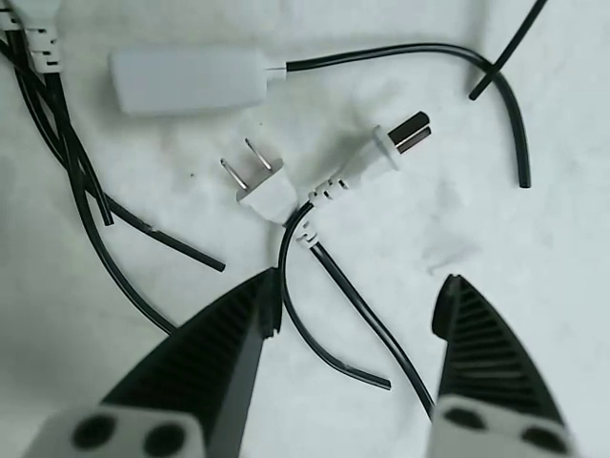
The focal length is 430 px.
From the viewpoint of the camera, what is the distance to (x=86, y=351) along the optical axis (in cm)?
21.0

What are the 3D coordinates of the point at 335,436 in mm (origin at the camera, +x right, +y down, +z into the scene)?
(11, 111, 232)

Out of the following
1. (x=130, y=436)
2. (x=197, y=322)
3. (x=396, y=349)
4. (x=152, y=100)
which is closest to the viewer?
(x=130, y=436)

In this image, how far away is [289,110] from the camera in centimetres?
17.0

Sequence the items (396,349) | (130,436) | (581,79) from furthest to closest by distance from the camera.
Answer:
(396,349) > (581,79) > (130,436)

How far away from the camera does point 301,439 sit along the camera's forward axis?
0.762 feet

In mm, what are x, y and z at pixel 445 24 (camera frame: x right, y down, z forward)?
(48, -76, 159)

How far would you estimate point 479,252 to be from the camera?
0.19m

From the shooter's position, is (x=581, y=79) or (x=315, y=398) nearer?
(x=581, y=79)

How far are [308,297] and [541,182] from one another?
113mm

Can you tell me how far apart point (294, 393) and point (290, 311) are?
5.2 cm

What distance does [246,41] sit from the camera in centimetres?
16.1

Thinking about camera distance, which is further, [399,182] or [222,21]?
[399,182]

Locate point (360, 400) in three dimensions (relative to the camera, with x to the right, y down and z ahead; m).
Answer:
(0.024, 0.088, 0.223)

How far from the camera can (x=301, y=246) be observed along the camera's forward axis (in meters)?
0.19

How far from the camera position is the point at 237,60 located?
13.8cm

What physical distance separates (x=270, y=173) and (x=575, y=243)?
138mm

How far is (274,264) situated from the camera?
0.20m

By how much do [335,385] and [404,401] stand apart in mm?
37

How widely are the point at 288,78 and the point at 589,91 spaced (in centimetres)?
11.8

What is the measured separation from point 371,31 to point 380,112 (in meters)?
0.03

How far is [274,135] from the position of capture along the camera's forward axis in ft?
0.57

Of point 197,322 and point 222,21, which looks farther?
point 222,21
